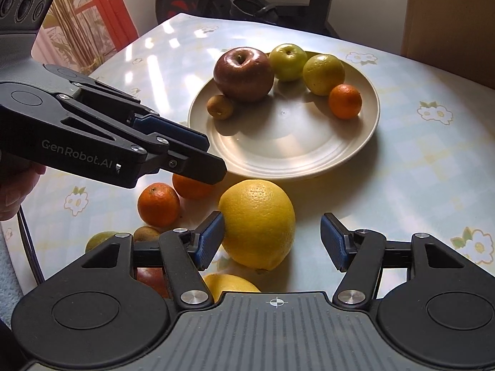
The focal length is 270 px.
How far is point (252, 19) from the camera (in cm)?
62.3
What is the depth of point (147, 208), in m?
0.205
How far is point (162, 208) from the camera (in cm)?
20.8
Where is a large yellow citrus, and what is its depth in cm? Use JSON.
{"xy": [257, 223], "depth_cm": 13.5}
